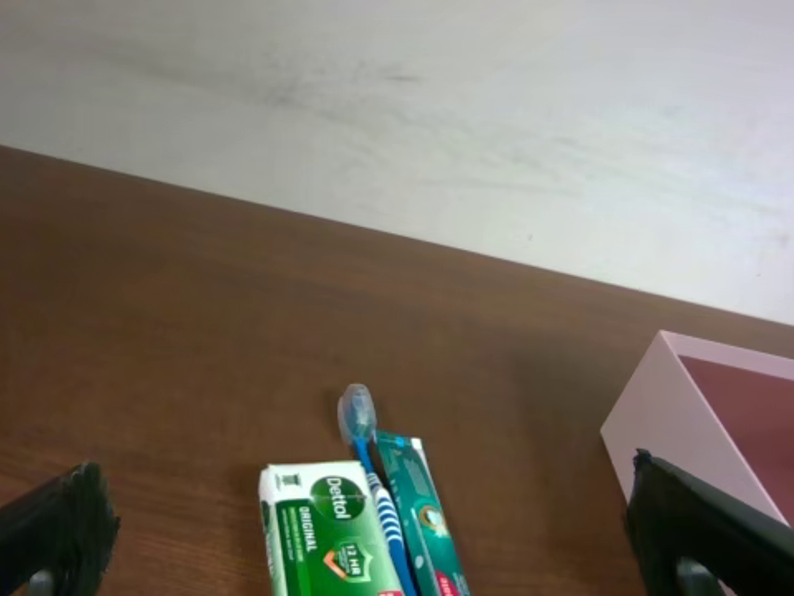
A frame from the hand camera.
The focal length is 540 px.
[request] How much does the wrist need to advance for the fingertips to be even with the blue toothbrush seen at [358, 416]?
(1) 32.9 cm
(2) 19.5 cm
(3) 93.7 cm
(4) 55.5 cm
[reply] (2) 19.5 cm
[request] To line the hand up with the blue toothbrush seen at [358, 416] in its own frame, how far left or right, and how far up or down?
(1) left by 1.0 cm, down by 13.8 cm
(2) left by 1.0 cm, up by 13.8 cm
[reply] (1) left by 1.0 cm, down by 13.8 cm
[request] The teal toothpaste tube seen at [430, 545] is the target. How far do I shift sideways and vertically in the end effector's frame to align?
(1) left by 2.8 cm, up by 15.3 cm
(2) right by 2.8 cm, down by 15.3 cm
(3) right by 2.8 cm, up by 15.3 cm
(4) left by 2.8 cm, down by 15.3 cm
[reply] (2) right by 2.8 cm, down by 15.3 cm
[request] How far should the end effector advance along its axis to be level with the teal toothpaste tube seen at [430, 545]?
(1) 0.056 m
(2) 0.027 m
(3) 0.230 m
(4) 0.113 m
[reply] (4) 0.113 m
